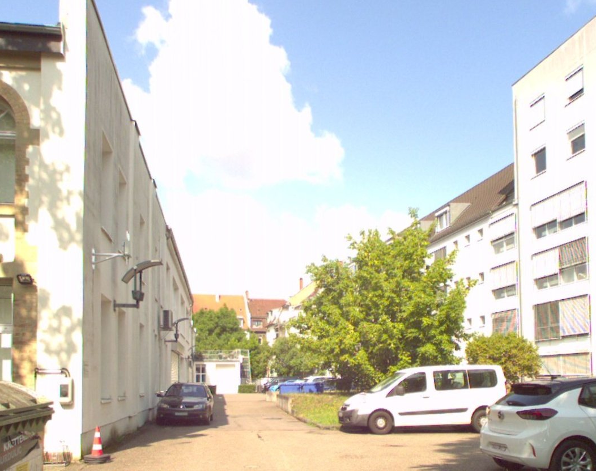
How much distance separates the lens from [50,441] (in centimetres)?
452

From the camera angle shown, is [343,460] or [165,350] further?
[165,350]

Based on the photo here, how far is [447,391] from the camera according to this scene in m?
15.4

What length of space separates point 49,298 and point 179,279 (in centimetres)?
2624

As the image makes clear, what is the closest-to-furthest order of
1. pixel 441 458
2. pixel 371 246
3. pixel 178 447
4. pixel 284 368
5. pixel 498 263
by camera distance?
1. pixel 441 458
2. pixel 178 447
3. pixel 371 246
4. pixel 498 263
5. pixel 284 368

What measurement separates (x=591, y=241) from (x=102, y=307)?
2711 centimetres

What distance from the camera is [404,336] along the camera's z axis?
24.8 metres

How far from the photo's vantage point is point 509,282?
3618cm

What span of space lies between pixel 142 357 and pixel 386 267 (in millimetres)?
15159

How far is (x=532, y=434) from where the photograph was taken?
724 centimetres

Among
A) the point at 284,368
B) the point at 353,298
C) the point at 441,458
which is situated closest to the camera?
the point at 441,458

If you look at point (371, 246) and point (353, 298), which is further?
point (371, 246)

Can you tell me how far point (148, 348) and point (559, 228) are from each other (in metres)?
25.0

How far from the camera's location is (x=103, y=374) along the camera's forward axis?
11111 millimetres

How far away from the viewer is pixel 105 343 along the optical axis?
11440 mm

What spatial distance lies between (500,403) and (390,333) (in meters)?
16.1

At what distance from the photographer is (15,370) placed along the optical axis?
35.2ft

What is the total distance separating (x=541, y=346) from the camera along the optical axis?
32.8 metres

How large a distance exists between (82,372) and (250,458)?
3603mm

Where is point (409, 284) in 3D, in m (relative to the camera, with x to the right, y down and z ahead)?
(4.94, 2.20, 24.53)

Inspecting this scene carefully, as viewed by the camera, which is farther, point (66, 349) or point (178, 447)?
point (178, 447)

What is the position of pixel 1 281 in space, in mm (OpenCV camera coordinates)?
(-5641, 883, 10444)

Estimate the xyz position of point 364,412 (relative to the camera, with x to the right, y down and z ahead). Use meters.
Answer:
(1.88, 4.93, 15.03)
